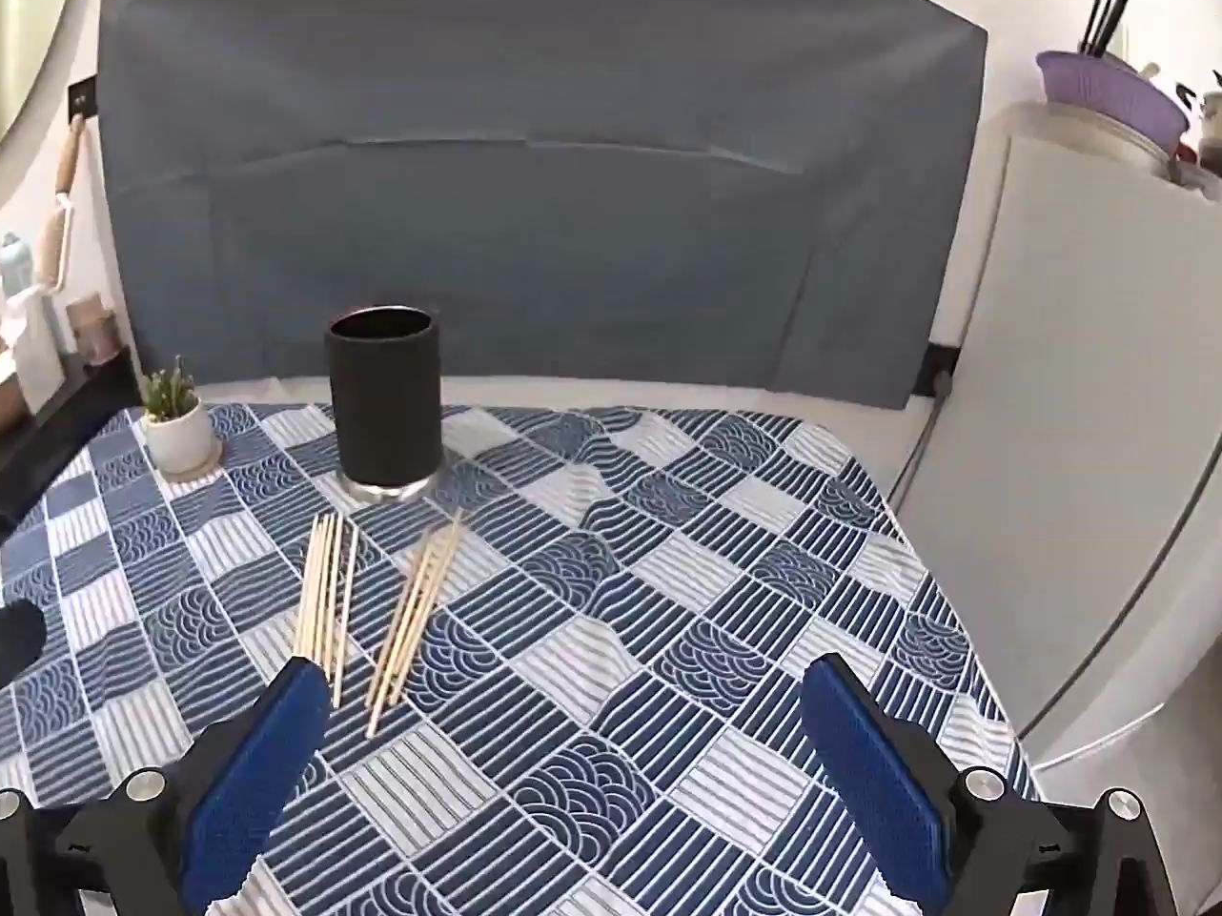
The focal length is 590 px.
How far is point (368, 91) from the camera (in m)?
0.52
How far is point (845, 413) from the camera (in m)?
0.80
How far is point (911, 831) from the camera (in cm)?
6.4
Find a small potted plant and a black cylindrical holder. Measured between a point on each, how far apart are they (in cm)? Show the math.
Small potted plant: at (179, 434), depth ≈ 51.9 cm
Black cylindrical holder: at (380, 352), depth ≈ 46.7 cm
Difference across the image ≈ 25.1 cm
Depth difference = 51.9 - 46.7 = 5.2 cm
Total distance = √(difference across the image² + depth difference²) = √(25.1² + 5.2²) = 25.6 cm
